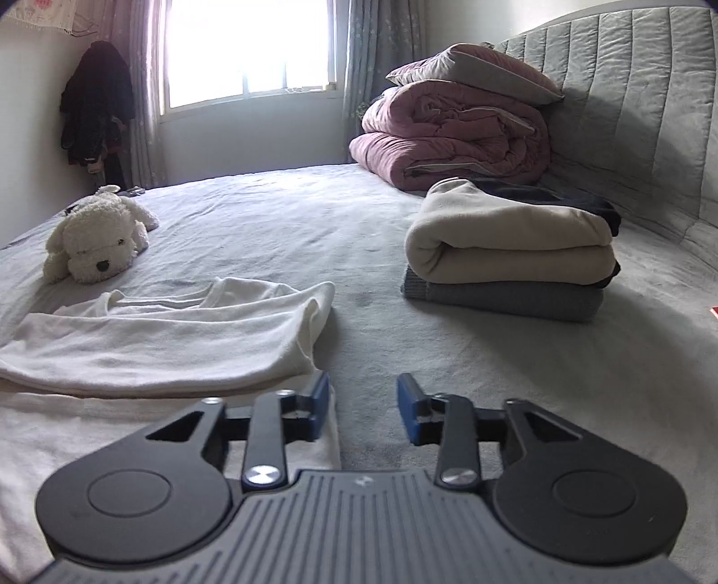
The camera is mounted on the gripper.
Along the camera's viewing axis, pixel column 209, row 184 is 116.0 centimeters out.
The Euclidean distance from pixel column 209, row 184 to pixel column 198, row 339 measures 113.5 centimeters.
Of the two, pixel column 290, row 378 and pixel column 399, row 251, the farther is pixel column 399, row 251.
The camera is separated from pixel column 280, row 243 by 46.7 centimeters.
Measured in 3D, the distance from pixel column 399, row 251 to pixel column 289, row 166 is 218.5 centimeters.
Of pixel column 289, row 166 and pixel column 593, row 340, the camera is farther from pixel column 289, row 166.
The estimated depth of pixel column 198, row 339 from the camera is 24.1 centimeters.
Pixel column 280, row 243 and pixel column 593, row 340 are 41.0 centimeters apart.
